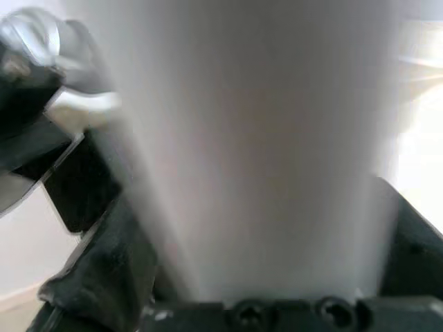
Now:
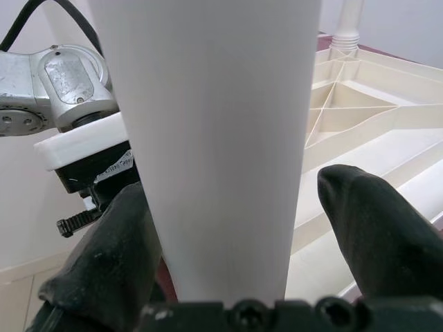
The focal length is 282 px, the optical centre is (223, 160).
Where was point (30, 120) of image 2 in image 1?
moved
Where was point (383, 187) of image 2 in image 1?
on the gripper
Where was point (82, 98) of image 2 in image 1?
moved
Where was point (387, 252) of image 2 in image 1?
on the gripper
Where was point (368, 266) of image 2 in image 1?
on the gripper
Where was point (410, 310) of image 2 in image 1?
on the gripper
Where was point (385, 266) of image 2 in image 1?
on the gripper
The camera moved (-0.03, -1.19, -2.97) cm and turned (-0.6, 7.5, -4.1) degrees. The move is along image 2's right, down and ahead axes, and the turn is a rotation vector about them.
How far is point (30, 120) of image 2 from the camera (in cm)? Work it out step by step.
Same point in image 1: it moved, so can't triangulate
Depth ≈ 18.0 cm
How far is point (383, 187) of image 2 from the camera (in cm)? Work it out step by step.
Same point in image 1: it moves with the camera, so can't triangulate
Depth ≈ 7.5 cm
